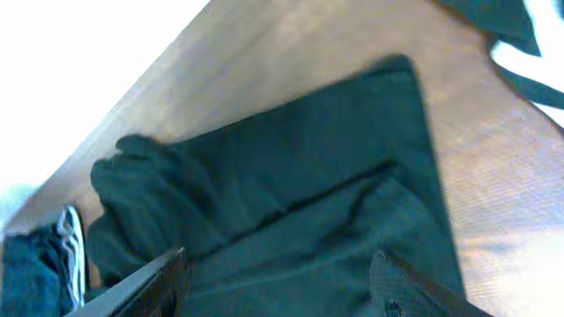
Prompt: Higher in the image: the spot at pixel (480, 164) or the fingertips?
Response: the spot at pixel (480, 164)

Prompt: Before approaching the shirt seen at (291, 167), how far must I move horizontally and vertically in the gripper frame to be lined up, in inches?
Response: right: 0.5 in, down: 3.1 in

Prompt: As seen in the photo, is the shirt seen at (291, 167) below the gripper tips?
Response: no

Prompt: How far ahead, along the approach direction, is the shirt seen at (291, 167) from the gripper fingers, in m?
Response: 0.227 m

